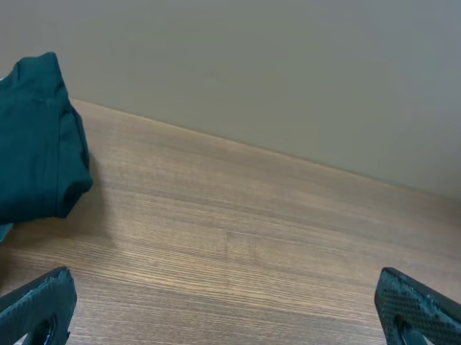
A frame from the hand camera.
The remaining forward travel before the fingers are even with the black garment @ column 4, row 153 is 16 centimeters.
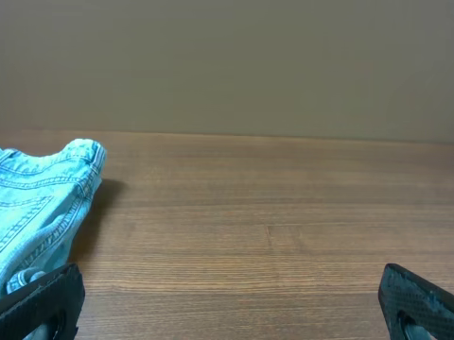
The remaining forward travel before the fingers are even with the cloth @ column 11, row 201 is 22 centimeters.
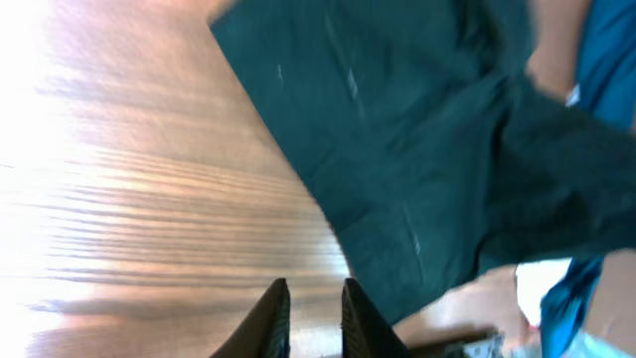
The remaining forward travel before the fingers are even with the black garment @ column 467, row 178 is 32 centimeters.
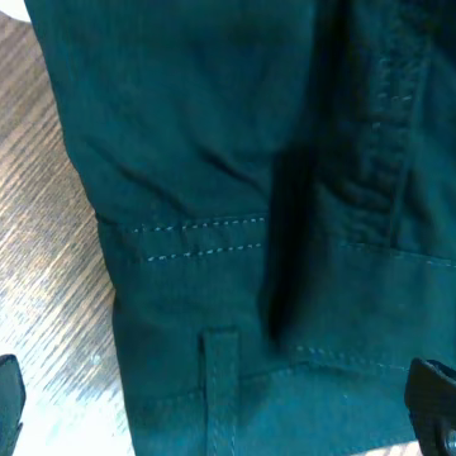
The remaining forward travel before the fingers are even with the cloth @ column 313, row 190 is 4 centimeters.
